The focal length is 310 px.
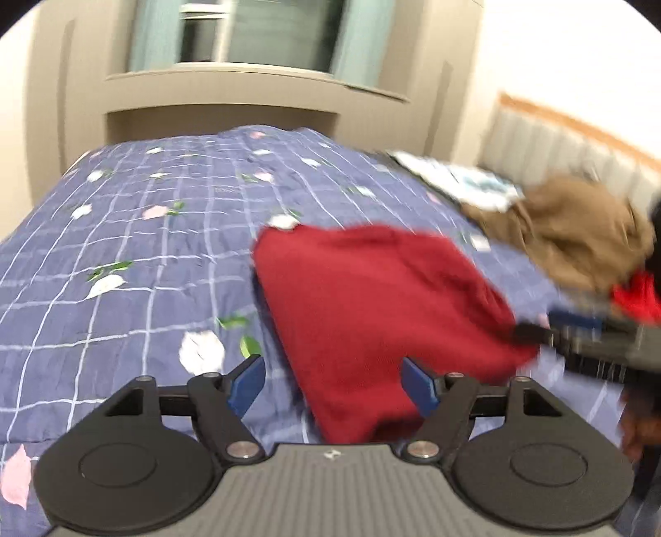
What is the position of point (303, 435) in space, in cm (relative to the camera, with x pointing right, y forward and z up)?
(-2.1, 20.2, -10.6)

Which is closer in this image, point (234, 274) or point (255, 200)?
point (234, 274)

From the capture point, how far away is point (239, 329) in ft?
0.88

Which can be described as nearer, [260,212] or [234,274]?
[234,274]

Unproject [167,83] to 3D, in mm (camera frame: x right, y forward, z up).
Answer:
(-852, 1150, 1048)

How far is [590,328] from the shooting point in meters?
0.22

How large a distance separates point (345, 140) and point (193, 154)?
1.23 metres

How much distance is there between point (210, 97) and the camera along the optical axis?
1304 mm

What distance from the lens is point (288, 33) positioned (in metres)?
1.77

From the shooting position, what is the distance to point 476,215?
0.61 metres

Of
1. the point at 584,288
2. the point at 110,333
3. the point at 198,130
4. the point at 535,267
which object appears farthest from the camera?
the point at 198,130

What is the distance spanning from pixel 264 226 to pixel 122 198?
0.31 m

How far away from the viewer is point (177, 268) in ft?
1.08

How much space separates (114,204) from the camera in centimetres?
44.8

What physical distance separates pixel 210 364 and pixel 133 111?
1751 mm

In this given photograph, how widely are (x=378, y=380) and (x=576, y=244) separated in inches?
29.03

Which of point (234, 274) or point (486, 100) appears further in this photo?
point (486, 100)

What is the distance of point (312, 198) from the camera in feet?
1.87

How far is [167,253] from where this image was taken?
0.35 m

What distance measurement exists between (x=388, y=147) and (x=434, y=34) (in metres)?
0.94

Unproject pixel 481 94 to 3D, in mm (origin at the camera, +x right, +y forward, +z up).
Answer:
(1107, 1760, 1437)

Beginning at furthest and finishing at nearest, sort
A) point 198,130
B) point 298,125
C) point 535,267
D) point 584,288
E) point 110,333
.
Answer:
point 298,125 > point 198,130 > point 584,288 > point 535,267 > point 110,333

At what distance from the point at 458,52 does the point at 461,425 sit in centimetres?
248.9
